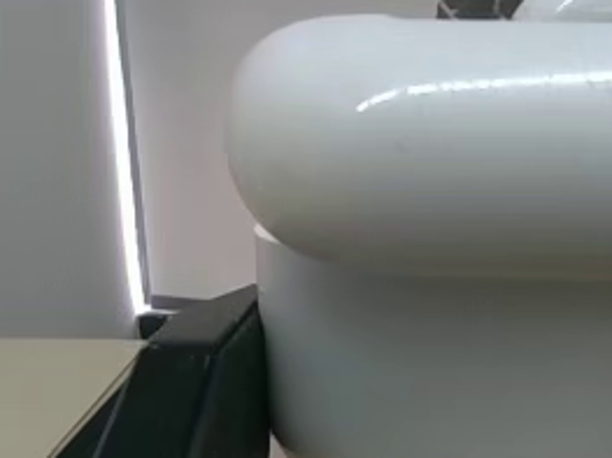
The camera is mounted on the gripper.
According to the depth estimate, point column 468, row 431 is 9 cm from the camera.
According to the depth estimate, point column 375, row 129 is 7 cm from the camera.
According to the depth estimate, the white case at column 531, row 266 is 8 cm from the camera.
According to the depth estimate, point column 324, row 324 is 9 cm from the camera.
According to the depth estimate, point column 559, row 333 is 8 cm from the camera.
